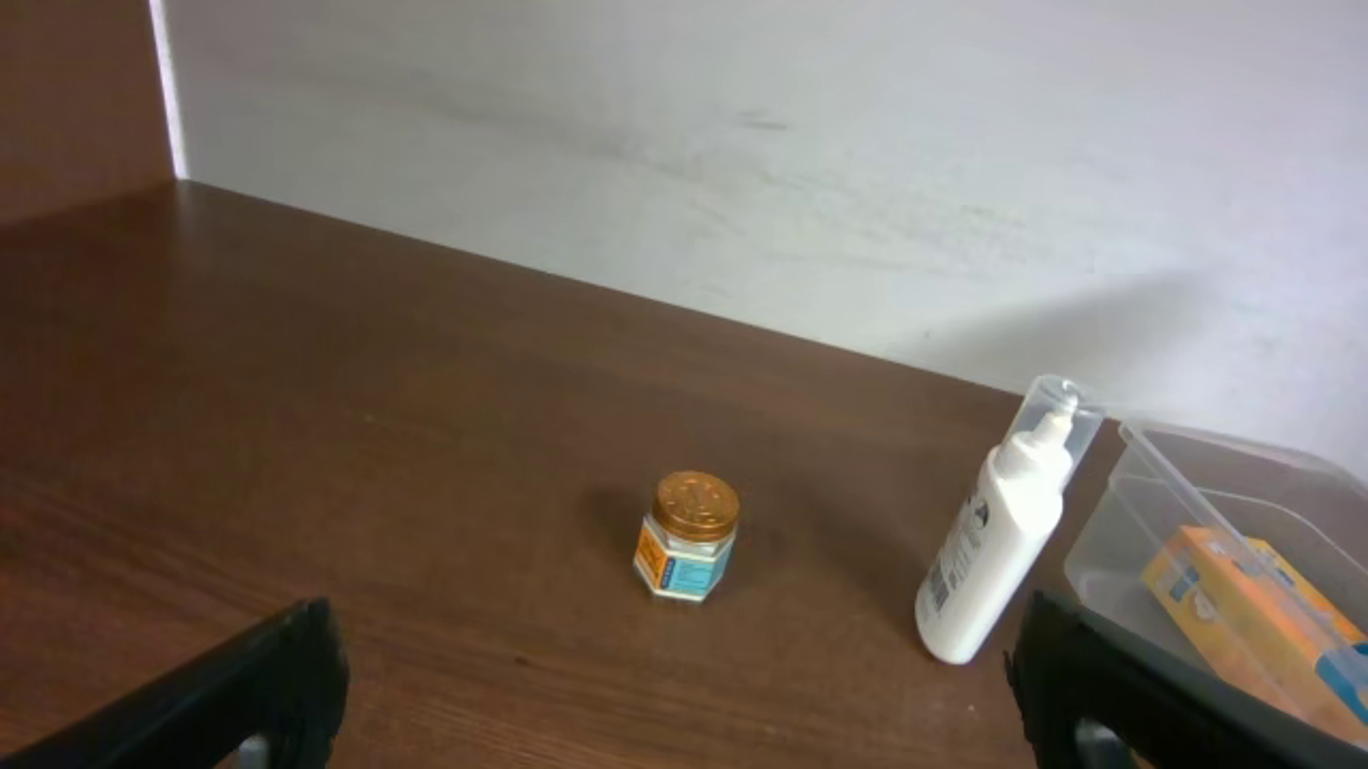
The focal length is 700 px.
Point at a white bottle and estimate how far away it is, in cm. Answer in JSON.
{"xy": [1014, 505], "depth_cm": 28.1}
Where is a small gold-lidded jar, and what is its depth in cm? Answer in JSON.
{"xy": [687, 541], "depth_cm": 30.3}
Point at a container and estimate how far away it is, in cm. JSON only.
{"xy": [1270, 505], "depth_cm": 37.9}
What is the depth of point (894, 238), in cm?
57.7
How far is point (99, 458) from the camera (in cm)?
32.9
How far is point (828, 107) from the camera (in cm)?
53.9
